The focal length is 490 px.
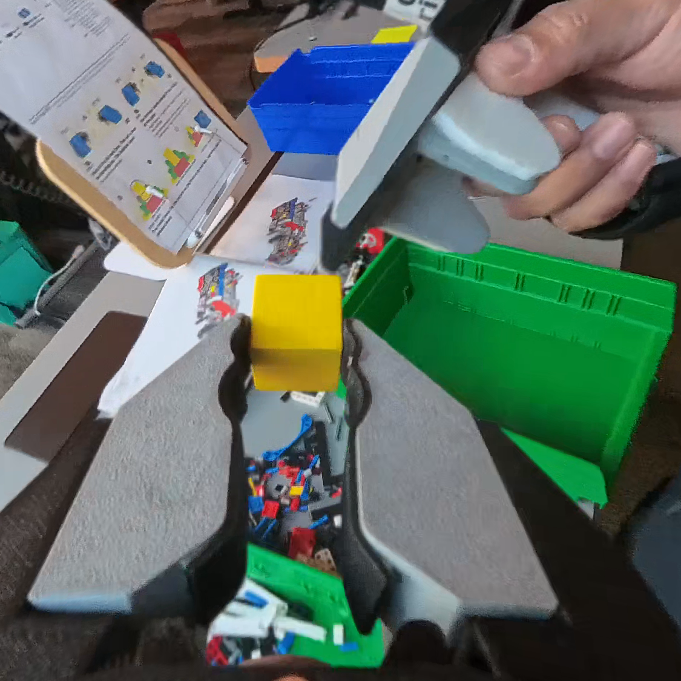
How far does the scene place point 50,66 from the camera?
62.7cm

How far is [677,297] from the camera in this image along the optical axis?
1456mm

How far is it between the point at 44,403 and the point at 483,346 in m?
0.596

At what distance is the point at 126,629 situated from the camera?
5.8cm

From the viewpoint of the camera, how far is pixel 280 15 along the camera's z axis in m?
3.448

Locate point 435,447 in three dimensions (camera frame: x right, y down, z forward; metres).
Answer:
(0.017, 0.020, 0.089)

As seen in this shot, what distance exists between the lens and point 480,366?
1.905 ft

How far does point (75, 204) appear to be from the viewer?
1.992 m

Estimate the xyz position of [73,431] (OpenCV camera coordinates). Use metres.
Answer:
(-0.357, 0.124, 0.611)

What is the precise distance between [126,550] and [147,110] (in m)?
0.790

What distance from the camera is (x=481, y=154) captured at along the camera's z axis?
165mm

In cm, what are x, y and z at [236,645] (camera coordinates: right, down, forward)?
(-9.5, 27.8, 41.6)

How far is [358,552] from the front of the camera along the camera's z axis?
7.0 centimetres

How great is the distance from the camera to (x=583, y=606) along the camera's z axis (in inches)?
2.52
